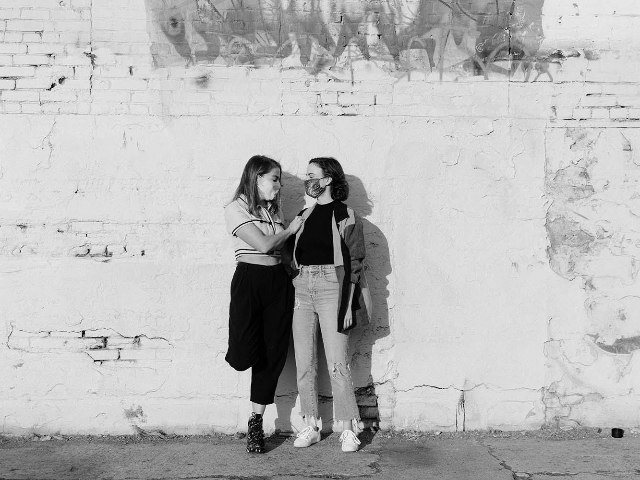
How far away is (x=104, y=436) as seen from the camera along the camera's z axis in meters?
4.55

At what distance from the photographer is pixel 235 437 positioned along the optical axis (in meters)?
4.57

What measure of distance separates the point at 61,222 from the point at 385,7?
290cm

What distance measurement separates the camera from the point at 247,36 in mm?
4574

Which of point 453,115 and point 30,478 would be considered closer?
point 30,478

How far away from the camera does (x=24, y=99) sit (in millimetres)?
4499

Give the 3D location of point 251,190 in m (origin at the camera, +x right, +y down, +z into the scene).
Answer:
(-0.48, -0.35, 4.30)

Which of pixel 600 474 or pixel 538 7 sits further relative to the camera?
pixel 538 7

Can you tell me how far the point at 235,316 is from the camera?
13.9ft

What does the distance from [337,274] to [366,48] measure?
174 cm

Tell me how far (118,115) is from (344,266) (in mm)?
2027

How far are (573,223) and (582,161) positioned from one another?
48 centimetres

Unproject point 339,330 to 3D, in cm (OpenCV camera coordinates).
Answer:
(14, 63, 424)

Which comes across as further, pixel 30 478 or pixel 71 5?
pixel 71 5

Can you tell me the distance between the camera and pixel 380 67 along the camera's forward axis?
4621 mm

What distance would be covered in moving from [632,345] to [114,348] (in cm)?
391

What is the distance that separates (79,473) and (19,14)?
3.26 m

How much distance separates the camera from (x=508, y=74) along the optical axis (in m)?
4.65

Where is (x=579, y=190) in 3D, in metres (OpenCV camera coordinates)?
(1.98, -0.38, 4.66)

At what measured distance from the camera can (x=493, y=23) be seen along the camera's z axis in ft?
15.3

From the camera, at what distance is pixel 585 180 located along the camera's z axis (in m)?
4.66
